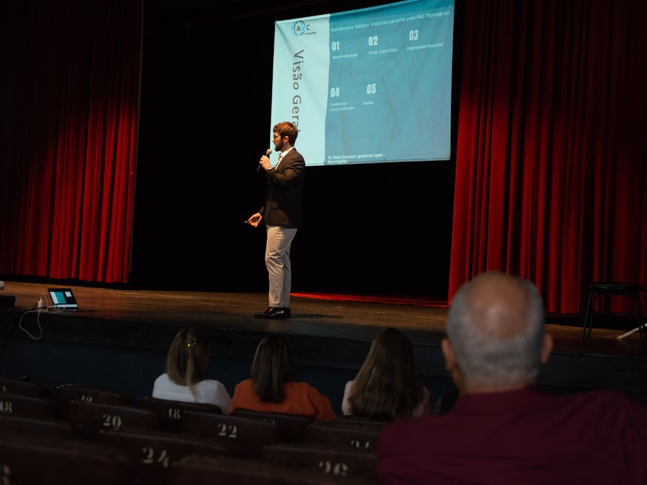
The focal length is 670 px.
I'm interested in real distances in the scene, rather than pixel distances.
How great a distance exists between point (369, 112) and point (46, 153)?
13.9ft

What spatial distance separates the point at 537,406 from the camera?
1.03 metres

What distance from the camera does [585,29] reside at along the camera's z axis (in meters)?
5.38

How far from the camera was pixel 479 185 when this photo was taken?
19.3ft

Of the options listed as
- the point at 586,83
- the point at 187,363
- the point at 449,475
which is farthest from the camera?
the point at 586,83

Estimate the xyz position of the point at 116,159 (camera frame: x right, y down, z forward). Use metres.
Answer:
(-2.41, -0.97, 7.92)

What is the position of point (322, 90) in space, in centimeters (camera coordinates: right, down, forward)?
(-1, -157, 695)

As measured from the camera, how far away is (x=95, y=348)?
14.6 feet

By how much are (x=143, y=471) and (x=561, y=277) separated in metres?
4.66

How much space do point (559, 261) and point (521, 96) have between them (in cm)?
142

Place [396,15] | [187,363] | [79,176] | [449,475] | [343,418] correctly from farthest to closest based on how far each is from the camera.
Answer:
[79,176] > [396,15] > [187,363] > [343,418] > [449,475]

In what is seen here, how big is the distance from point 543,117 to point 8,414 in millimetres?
4974

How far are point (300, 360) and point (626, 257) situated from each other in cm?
281

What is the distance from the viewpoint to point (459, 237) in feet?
19.5

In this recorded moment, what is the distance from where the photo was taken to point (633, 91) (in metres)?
5.10

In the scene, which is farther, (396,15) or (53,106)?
(53,106)

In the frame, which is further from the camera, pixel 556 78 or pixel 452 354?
pixel 556 78

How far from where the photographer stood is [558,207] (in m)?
5.45

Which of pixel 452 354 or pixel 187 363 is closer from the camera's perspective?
pixel 452 354

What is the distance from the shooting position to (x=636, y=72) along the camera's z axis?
5108 millimetres

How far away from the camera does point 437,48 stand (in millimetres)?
6306

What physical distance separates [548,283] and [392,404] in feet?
11.7

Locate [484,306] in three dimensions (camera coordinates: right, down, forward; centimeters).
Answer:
(26, 10, 107)
